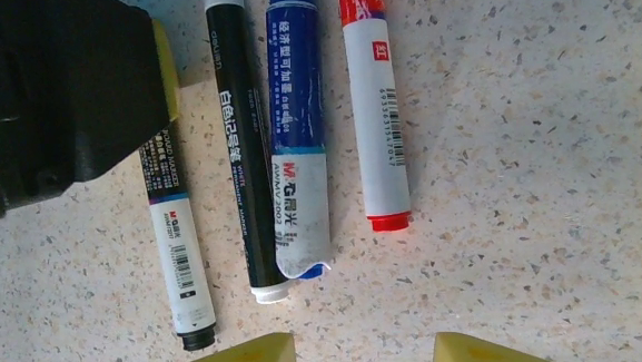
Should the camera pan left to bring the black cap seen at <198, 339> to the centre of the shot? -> yes
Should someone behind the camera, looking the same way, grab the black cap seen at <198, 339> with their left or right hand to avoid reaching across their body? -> left
